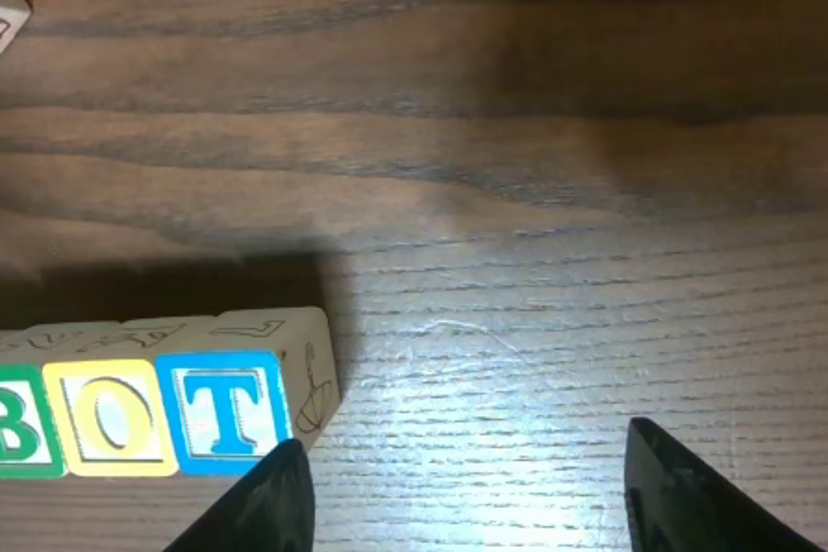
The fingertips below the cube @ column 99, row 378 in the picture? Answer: Yes.
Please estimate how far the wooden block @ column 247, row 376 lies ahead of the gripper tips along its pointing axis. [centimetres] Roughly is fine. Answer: It's 4 centimetres.
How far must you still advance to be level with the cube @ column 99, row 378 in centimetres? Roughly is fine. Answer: Close to 4 centimetres.
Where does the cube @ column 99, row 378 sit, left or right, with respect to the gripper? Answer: That's left.
